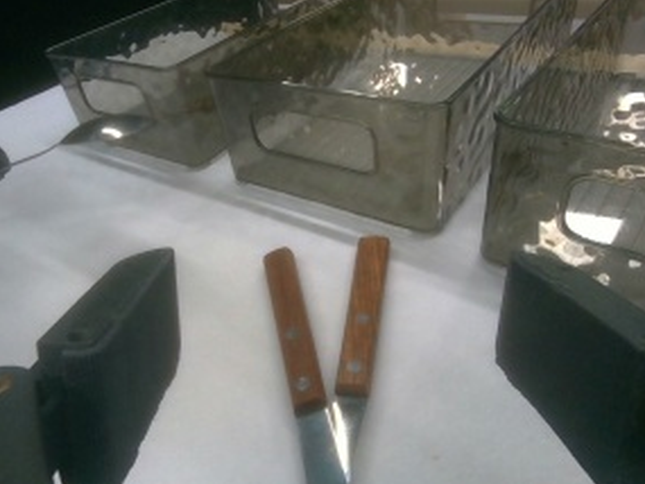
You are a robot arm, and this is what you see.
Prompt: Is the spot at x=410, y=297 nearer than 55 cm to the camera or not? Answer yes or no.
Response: Yes

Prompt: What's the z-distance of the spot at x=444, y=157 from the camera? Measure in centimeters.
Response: 24.6 cm

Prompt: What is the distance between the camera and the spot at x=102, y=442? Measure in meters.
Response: 0.063 m

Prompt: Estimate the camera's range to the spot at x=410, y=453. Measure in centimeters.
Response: 18.1 cm

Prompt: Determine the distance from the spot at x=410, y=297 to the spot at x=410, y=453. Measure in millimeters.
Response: 79 mm

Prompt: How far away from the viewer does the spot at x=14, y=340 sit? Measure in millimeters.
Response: 245 mm

